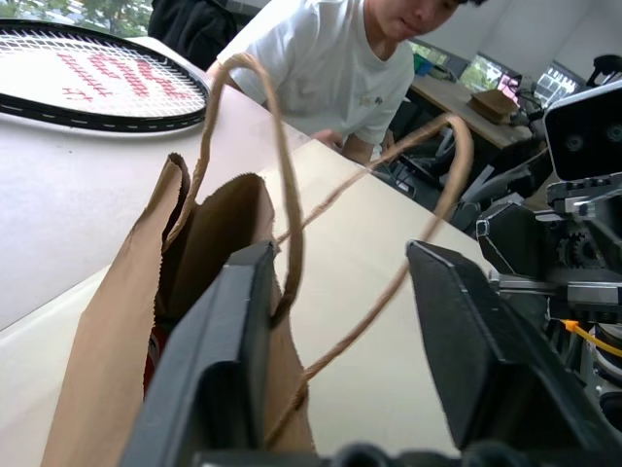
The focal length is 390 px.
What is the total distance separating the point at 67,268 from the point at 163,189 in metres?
0.161

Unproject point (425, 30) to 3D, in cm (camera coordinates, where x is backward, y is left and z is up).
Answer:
(-76.1, -22.6, 41.3)

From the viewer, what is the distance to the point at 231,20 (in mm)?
842

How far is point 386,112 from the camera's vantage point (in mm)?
954

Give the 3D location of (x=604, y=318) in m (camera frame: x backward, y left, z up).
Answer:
(-0.153, -0.118, -0.033)

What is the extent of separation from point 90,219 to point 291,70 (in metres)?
0.609

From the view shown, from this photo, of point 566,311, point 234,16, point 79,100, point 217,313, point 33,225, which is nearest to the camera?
point 217,313

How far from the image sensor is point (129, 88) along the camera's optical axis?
50.3 cm

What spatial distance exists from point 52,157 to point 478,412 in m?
0.411

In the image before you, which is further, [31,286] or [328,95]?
[328,95]

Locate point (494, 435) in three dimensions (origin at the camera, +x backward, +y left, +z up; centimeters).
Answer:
(-6.9, -3.3, -3.6)

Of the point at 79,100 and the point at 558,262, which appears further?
the point at 79,100

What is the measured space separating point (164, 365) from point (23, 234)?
0.290 meters

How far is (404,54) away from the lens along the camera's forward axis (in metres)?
0.889

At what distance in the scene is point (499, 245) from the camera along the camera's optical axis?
0.171 metres

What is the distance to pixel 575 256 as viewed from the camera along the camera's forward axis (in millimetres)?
171

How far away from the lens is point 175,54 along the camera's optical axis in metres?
0.709

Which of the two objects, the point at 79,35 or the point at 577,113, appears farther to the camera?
the point at 79,35

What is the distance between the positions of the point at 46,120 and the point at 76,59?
0.167m

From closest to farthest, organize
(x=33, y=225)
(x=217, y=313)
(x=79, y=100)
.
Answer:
(x=217, y=313), (x=33, y=225), (x=79, y=100)

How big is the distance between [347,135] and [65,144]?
0.699 meters

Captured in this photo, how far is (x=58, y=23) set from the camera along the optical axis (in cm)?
54.2

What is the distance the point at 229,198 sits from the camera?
6.77 inches
